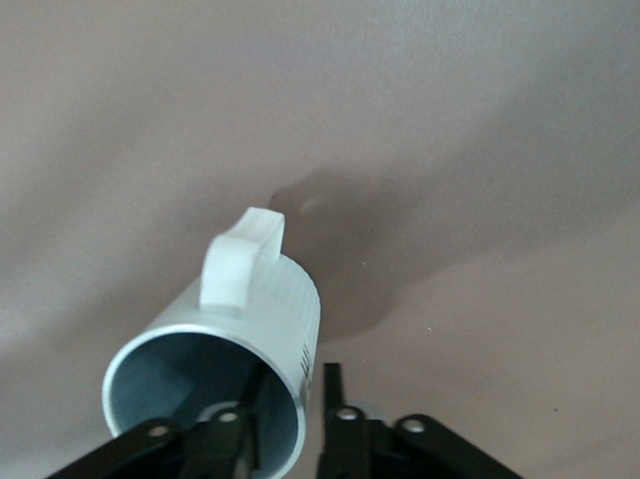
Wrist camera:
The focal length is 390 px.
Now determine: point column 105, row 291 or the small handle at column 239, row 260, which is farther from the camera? Point column 105, row 291.
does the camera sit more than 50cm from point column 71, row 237 No.
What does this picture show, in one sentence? It shows a black two-fingered gripper at a white mug lying on its side on a plain greyish-beige surface.
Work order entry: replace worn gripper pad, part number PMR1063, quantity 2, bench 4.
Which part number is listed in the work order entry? PMR1063
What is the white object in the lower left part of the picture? It is a mug lying on its side.
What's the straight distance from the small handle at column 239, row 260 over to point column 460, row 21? 15.3cm.
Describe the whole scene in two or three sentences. A white mug lies on its side on a plain, greyish-beige surface, with its open end facing the camera and its handle pointing up. Two black gripper fingers with silver screws reach in from the bottom edge, one of them overlapping the mug's opening. Soft shadows stretch across the surface behind the mug.
